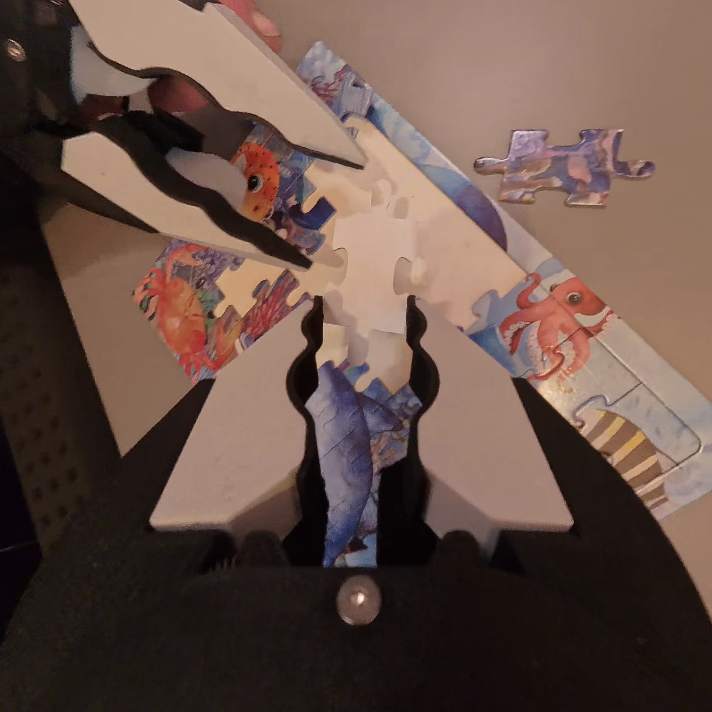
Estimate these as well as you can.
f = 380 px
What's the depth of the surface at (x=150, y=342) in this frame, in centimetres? Around 28.3 centimetres.
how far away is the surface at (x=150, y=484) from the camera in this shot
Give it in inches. Around 2.7 inches.
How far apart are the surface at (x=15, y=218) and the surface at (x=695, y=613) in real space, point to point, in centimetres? Around 45.0 centimetres.
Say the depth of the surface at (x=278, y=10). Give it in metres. Around 0.224 metres.
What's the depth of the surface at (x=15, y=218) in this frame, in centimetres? Around 31.7 centimetres.
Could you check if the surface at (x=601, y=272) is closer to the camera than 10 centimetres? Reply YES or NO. NO.
